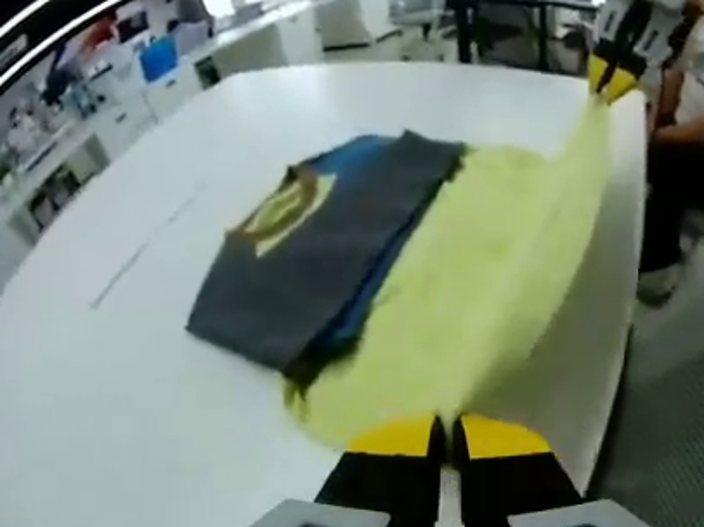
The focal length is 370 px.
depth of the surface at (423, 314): 11 inches
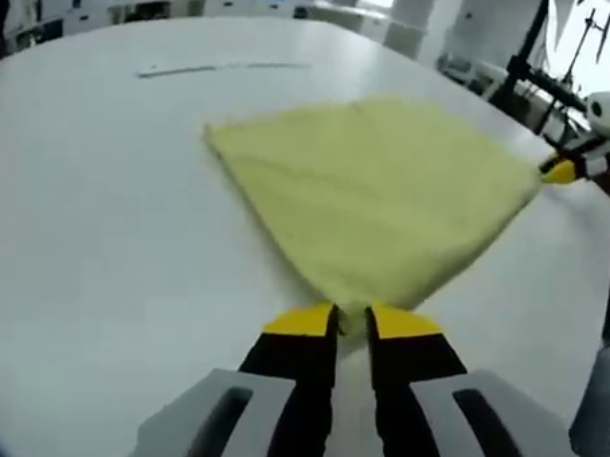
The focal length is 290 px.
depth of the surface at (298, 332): 4 inches
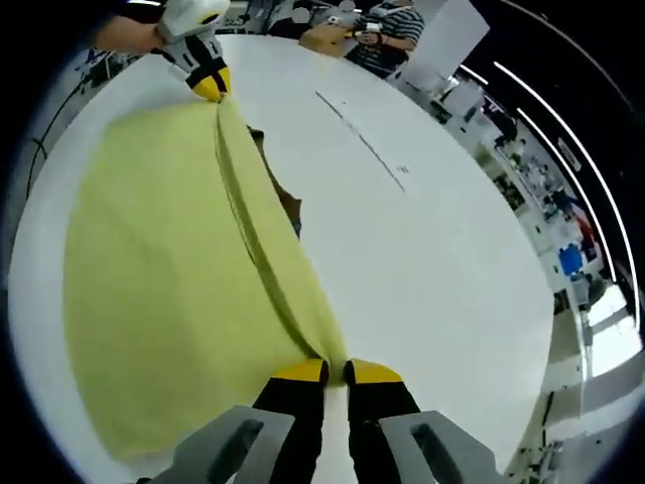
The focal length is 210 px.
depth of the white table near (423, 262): 8 inches
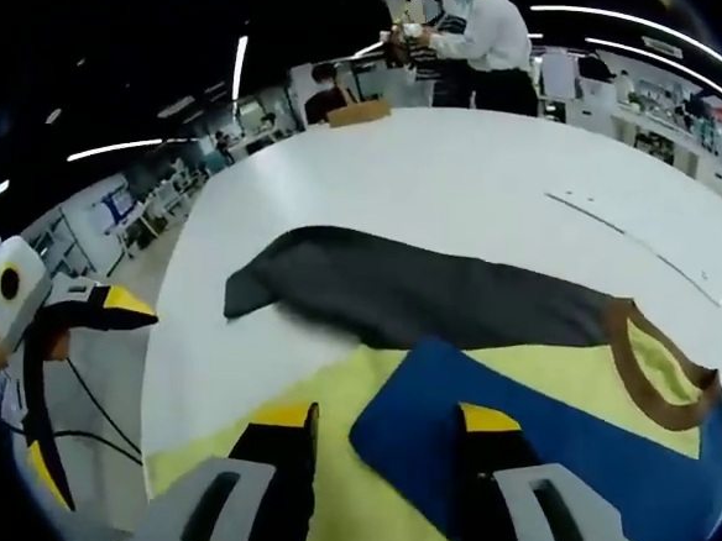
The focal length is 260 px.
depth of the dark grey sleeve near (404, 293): 8 inches
